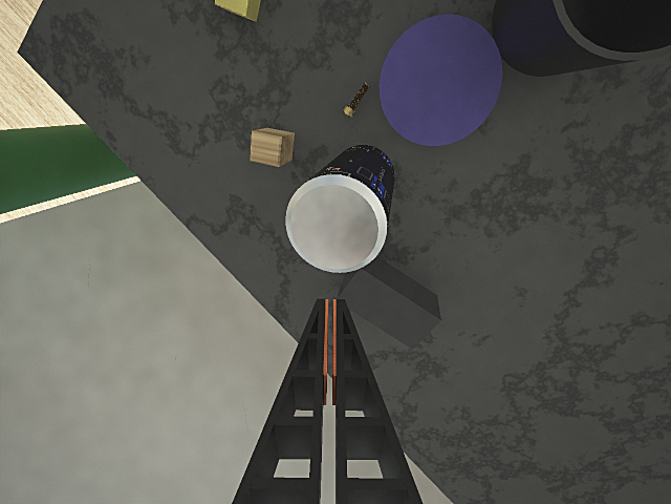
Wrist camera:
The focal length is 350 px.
What's the depth of the can located at (343, 211) in this frame?
6.7 inches.
Give me the range from the camera to the spot at pixel (217, 454).
23.4 inches.
closer to camera: the spot at pixel (556, 478) or the block located at (391, 301)?
The block located at (391, 301).
Is the bolt located at (355, 101) less than 24 inches from the camera? Answer yes or no.
Yes.
Distance of the coaster located at (440, 80) from the lens?
9.9 inches.
